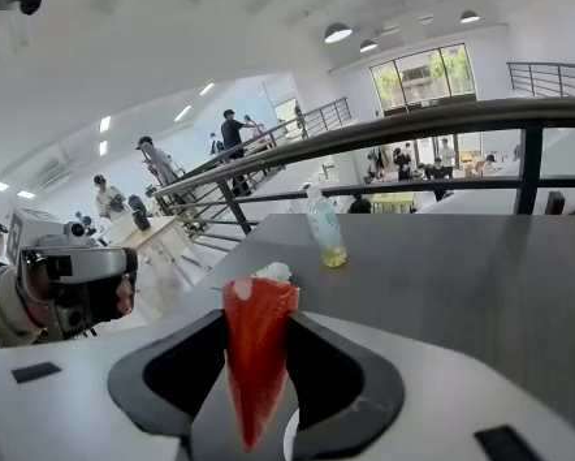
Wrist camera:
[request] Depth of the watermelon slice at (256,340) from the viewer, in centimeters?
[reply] Along the camera's viewing axis, the watermelon slice at (256,340) is 8.8 cm out.
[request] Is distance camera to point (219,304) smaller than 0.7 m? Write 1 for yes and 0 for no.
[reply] 1
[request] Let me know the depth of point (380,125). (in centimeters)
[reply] Relative to the camera, point (380,125) sits at a depth of 53.4 cm.
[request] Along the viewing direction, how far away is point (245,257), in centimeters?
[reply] The range from the camera to point (245,257) is 70.0 cm.
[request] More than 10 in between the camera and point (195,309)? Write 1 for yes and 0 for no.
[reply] 1
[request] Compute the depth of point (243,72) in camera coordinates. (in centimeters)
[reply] The distance between the lens and point (243,72) is 301.3 cm.
